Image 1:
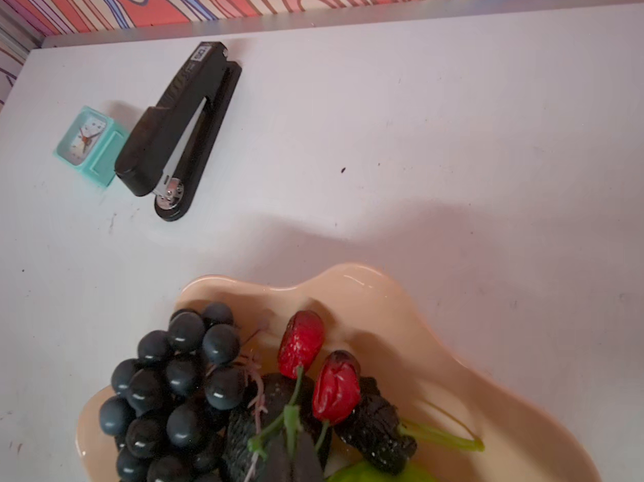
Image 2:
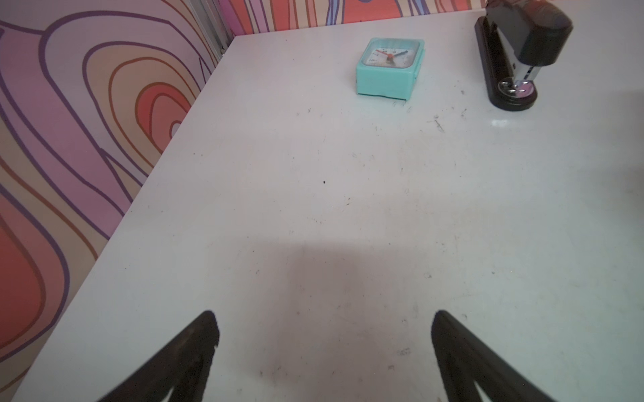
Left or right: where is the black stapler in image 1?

left

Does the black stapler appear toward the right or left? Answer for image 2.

right

